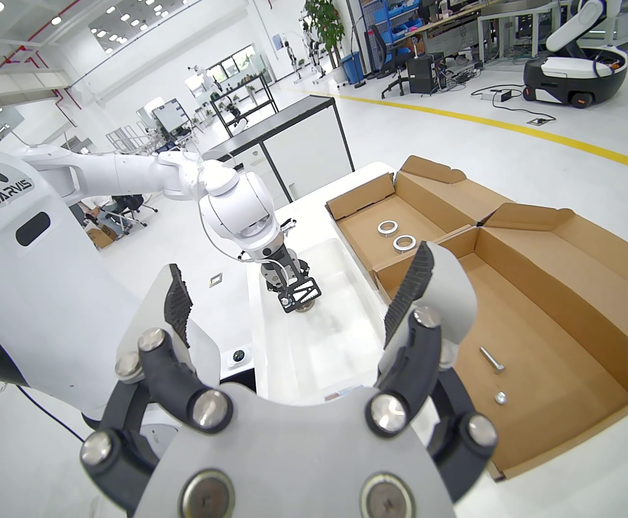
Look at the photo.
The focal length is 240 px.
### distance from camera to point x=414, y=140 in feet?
7.6

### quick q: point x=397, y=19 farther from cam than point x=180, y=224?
yes

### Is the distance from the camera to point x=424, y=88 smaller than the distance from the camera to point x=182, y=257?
no

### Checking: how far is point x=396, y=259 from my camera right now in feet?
1.5

